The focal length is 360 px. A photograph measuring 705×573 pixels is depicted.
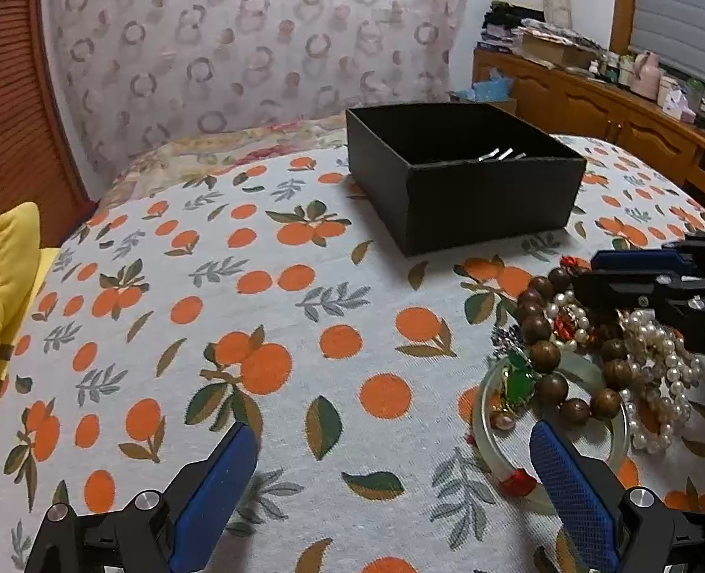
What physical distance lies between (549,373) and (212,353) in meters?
0.15

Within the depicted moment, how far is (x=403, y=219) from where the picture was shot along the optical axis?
19.2 centimetres

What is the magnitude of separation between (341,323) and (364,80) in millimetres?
2086

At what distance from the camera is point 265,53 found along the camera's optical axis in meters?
1.63

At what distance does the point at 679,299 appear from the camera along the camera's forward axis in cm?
9.8

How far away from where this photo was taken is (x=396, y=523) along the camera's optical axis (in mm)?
103

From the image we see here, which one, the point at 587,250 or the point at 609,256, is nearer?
the point at 609,256

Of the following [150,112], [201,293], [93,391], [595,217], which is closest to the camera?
[93,391]

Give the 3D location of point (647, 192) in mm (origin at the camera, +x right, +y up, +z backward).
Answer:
(307, 112, -281)

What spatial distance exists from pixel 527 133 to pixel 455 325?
17.4cm

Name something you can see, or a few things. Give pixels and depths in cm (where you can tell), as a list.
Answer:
- pale jade bangle (490, 442)
- wooden sideboard (631, 113): 100.5 cm
- green pendant (522, 380): 12.7 cm
- black open box (454, 172): 17.3 cm
- patterned curtain (254, 30): 152.3 cm
- brown wooden bead bracelet (548, 336)

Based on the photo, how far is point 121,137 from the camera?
162.9cm

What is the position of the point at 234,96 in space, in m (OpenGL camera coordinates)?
(-0.669, 1.052, -1.733)

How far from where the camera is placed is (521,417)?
0.420 ft

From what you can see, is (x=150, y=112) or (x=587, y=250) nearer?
(x=587, y=250)

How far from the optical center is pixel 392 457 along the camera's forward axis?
4.81 inches

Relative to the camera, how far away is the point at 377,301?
0.18 meters

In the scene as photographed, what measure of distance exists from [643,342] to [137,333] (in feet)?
0.88
